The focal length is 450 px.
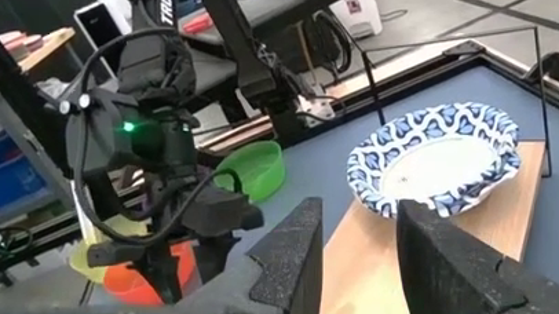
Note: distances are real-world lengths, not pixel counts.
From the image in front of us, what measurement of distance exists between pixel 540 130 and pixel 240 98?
796mm

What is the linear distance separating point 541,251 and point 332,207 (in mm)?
284

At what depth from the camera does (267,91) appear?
800mm

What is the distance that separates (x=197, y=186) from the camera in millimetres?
473

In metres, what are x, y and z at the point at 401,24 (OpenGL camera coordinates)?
(1.264, 1.376, -4.527)

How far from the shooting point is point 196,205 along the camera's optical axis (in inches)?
18.31

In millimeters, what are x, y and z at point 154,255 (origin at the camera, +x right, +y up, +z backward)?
(-124, -98, -464)

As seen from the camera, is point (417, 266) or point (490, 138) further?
point (490, 138)

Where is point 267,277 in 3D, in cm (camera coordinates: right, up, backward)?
(-0.2, -1.8, -6.8)

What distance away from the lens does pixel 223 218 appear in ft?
1.59

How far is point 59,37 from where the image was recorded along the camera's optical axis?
351.3 centimetres

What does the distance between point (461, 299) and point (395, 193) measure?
470mm

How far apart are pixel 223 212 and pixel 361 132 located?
394mm

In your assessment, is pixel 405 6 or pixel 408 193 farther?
pixel 405 6

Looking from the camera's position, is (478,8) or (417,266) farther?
(478,8)

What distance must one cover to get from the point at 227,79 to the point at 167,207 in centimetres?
77.4

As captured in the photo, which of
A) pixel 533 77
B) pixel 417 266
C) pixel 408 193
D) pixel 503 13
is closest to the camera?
pixel 417 266

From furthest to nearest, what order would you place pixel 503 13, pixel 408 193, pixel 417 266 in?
1. pixel 503 13
2. pixel 408 193
3. pixel 417 266

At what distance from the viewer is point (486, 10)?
12.982ft

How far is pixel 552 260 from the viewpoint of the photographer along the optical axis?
0.43 metres

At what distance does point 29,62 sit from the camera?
296.3cm

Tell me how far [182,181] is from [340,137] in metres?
0.41

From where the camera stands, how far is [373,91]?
86.3 centimetres
